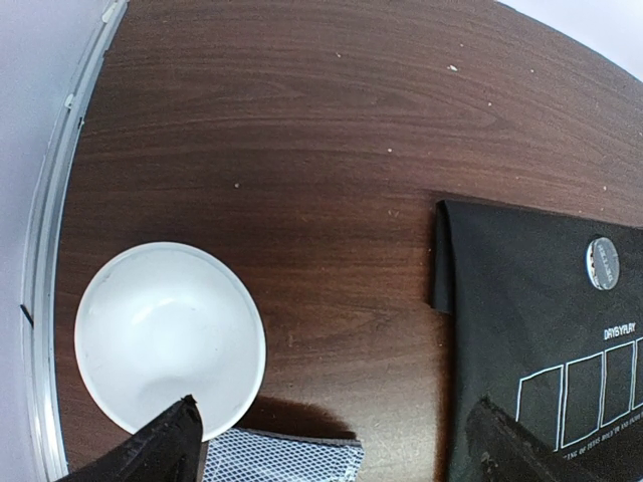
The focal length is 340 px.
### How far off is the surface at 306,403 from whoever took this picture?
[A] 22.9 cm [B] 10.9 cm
[A] 22.9 cm

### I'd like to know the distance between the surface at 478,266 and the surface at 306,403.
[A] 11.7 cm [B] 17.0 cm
[B] 17.0 cm

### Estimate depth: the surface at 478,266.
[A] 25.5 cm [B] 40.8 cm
[A] 25.5 cm

